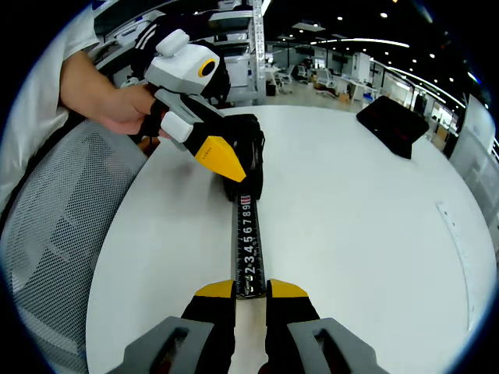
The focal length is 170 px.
> Give the depth of the tape measure near <250, 276> relative to the camera. Measure in cm.
11.2 centimeters
> Jaw opening for the tape measure near <250, 276>? Measure in cm.
1.9 centimeters
